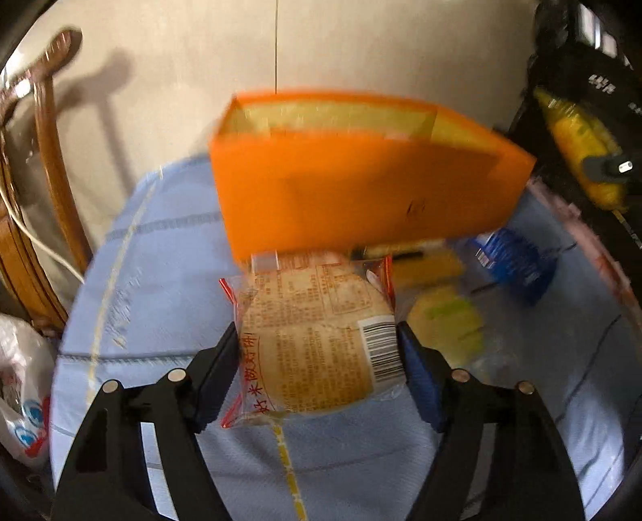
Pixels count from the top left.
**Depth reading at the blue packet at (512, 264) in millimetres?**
Approx. 204 millimetres

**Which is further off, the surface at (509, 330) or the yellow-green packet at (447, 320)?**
The surface at (509, 330)

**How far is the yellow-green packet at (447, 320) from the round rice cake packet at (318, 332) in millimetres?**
Approx. 99 millimetres

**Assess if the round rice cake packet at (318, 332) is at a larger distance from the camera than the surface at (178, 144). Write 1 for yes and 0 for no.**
0

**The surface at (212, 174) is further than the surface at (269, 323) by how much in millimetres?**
Approx. 223 millimetres

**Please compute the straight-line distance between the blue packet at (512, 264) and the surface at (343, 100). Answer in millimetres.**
Approx. 310 millimetres

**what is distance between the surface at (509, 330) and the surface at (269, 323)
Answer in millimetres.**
Approx. 222 millimetres

